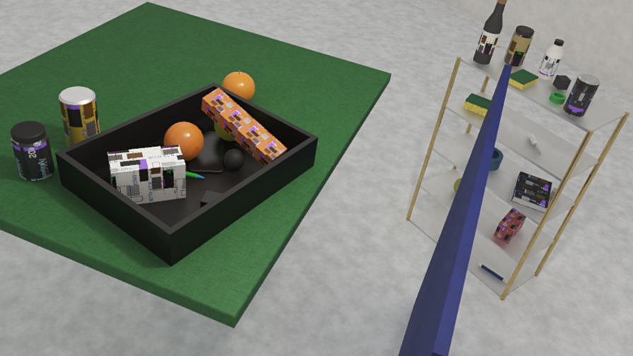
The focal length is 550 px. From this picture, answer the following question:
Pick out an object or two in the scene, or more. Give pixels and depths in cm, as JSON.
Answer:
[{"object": "can", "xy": [78, 114], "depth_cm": 105.1}, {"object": "ball", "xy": [234, 159], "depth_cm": 110.4}, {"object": "box", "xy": [242, 127], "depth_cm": 110.2}]

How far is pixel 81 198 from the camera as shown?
1004 mm

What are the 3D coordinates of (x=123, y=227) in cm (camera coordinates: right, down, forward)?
(-33.6, 8.5, 95.4)

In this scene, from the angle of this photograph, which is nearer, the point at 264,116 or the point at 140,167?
the point at 140,167

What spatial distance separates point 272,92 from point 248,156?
29.0cm

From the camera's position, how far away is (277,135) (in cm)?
119.3

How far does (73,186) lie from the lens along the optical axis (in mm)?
1004

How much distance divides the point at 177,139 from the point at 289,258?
46.15 inches

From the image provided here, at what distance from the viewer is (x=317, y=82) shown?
148.3cm

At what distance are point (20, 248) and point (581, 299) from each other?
2174 mm

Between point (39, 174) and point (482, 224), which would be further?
point (482, 224)

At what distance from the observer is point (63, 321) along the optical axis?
1809 mm

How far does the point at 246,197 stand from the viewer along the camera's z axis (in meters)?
1.01

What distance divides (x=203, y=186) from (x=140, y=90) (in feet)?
1.30

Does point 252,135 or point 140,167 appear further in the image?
point 252,135

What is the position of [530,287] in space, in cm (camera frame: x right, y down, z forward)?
(86.7, 44.4, 221.6)

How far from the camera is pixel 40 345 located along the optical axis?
5.684 feet

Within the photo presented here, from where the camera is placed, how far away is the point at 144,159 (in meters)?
0.99
